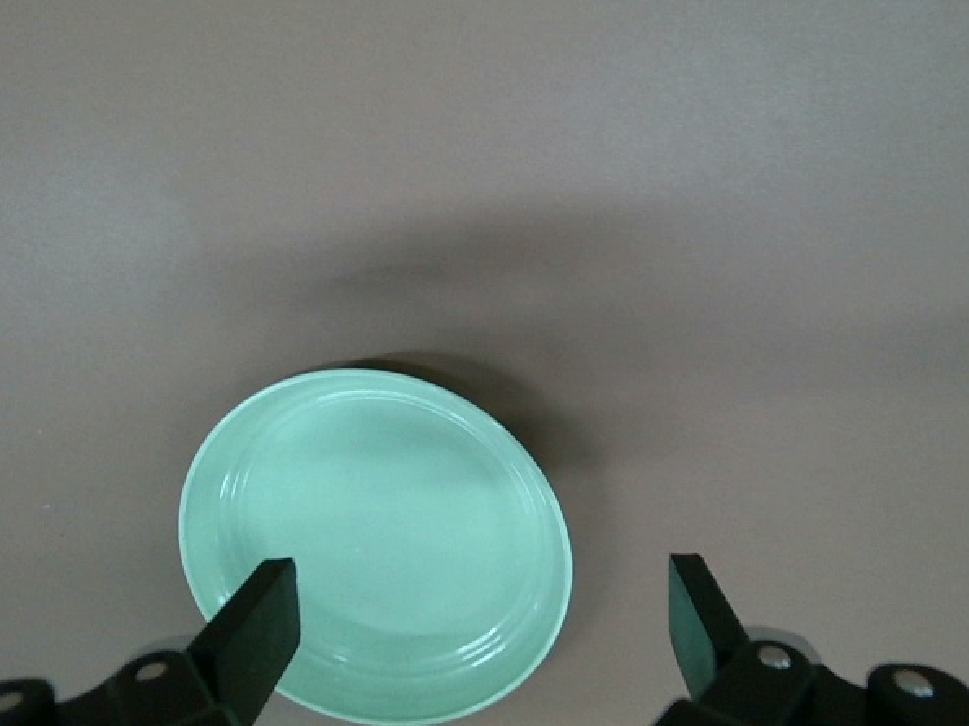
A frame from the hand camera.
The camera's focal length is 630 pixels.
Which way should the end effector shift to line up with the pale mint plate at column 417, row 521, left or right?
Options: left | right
left
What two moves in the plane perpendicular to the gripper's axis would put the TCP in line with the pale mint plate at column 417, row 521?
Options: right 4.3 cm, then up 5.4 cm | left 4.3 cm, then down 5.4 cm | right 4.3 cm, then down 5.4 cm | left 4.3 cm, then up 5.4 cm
left 4.3 cm, then down 5.4 cm
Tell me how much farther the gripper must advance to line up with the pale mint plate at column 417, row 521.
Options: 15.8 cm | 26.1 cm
15.8 cm
